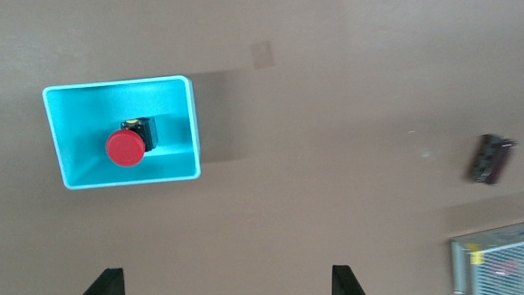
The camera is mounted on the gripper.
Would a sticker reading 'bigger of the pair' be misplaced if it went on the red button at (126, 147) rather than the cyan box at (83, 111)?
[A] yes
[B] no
A
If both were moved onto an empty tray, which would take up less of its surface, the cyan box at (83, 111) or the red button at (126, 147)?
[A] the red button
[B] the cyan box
A
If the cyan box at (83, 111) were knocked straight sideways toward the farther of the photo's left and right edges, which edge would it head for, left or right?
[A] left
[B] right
B
